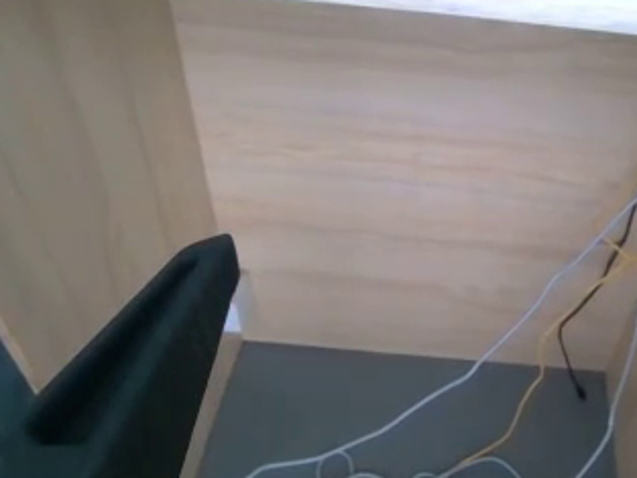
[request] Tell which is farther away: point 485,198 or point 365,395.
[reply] Point 365,395 is the farther one.
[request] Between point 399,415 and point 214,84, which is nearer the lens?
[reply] Going with point 214,84.
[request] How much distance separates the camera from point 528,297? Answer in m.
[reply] 1.21 m or so.
